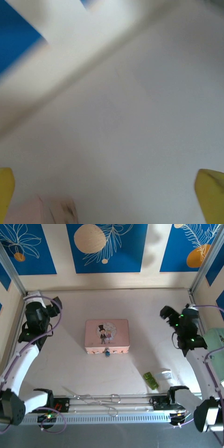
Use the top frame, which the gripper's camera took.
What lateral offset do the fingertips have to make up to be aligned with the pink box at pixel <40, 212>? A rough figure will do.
10 cm left
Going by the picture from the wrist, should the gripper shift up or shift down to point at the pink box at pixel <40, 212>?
down
